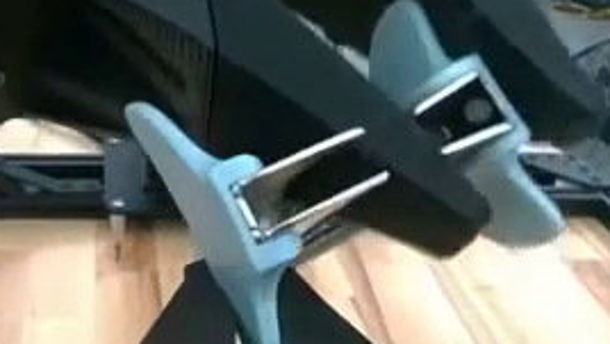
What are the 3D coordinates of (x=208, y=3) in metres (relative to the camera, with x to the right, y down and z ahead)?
(-0.012, -0.020, 0.087)

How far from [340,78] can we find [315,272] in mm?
481

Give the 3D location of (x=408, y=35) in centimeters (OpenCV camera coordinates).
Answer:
(1.3, -1.8, 10.3)

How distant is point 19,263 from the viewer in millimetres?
515

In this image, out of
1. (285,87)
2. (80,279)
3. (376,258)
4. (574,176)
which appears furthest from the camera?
(574,176)

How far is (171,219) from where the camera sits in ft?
1.95

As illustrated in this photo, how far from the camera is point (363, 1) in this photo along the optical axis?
0.369 feet

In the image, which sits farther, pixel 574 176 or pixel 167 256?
pixel 574 176

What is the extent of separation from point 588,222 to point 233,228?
0.65 metres

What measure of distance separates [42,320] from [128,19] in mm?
427

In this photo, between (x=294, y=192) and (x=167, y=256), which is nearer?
(x=294, y=192)

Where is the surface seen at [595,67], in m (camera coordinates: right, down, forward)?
(0.821, -0.304, 2.325)

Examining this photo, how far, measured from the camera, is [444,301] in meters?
0.56

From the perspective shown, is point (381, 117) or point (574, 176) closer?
point (381, 117)

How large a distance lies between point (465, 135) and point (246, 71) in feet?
0.10

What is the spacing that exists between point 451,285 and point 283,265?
505 millimetres

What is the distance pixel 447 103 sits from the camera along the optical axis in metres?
0.10

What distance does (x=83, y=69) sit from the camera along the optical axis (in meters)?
0.10

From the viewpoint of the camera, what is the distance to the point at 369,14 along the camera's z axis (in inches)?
4.43

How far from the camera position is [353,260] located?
0.59 meters

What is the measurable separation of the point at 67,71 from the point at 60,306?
41.2 centimetres

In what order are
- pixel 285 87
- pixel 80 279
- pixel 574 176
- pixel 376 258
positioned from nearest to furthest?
pixel 285 87, pixel 80 279, pixel 376 258, pixel 574 176

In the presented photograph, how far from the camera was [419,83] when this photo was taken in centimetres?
10.2
